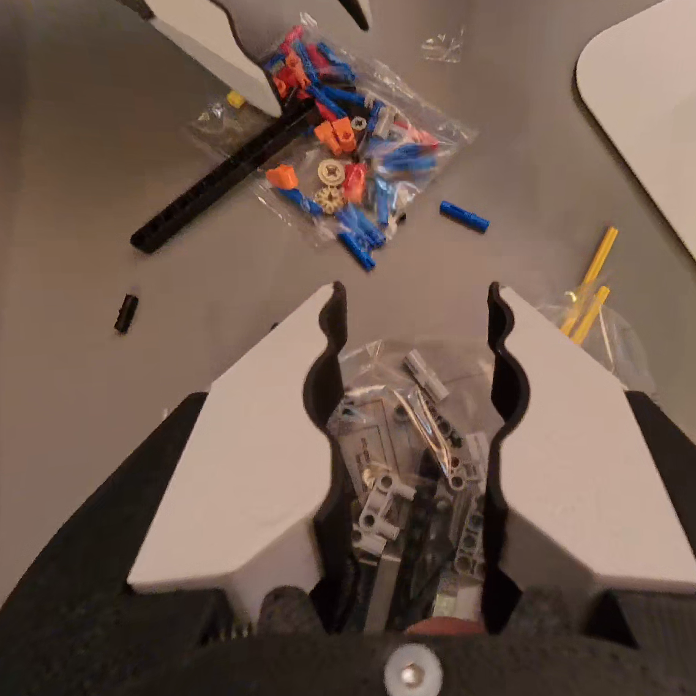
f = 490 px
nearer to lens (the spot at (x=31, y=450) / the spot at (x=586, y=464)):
The spot at (x=586, y=464).
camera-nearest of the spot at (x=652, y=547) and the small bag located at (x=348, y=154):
The spot at (x=652, y=547).
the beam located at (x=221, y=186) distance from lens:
24 cm.
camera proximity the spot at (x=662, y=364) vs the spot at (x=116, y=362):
The spot at (x=662, y=364).
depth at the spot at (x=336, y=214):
23 cm.
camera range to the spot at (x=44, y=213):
25 cm.
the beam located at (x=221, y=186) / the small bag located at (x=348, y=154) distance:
6 cm.
